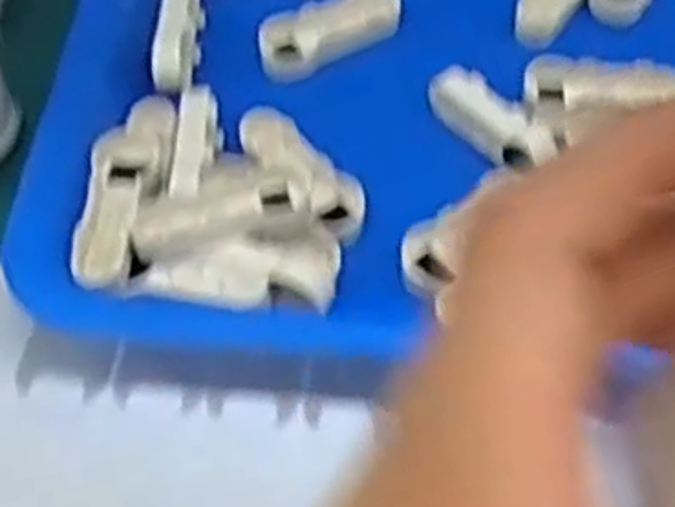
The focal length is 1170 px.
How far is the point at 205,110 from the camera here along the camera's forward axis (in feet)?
1.171

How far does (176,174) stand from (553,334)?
0.213 meters

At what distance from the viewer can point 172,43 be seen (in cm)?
37.0

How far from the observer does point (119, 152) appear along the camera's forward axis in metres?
0.346

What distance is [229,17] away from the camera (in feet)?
1.305

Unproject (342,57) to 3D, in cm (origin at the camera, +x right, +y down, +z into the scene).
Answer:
(0.2, -6.5, 38.8)

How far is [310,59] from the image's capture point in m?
0.385

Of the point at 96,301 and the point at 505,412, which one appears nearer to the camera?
the point at 505,412

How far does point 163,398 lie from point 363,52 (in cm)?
13.9

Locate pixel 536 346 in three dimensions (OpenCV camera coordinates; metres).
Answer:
(0.024, 0.011, 0.138)

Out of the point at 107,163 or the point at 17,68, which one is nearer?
the point at 107,163

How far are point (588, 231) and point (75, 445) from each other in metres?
0.205

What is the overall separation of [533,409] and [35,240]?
0.215 m

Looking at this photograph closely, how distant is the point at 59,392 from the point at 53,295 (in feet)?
0.092

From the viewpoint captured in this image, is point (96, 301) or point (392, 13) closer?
point (96, 301)

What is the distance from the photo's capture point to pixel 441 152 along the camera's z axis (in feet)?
1.201

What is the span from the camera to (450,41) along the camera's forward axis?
39.1 cm

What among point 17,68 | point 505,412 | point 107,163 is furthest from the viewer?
point 17,68

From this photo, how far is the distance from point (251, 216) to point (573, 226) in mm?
196

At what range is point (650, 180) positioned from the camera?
0.146m

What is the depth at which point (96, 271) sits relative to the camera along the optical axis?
1.060 ft

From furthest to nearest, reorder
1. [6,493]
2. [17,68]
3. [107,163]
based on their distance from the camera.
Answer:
[17,68], [107,163], [6,493]

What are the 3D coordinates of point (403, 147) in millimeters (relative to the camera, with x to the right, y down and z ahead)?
(21, -34, 368)
